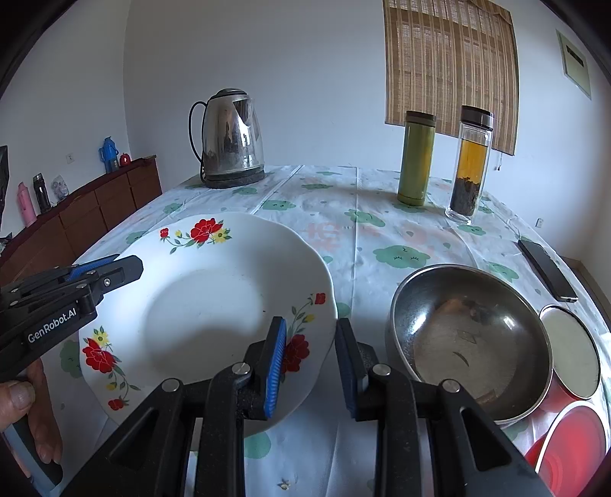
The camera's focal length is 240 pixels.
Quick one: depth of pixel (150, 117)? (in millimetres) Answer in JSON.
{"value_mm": 1580}
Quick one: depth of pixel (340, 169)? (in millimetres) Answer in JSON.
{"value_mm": 618}
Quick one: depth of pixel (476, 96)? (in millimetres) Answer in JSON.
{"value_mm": 1077}
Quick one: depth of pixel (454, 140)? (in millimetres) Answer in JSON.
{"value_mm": 1340}
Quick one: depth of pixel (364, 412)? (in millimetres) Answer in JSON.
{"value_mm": 64}
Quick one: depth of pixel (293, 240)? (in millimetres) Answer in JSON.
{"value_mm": 169}
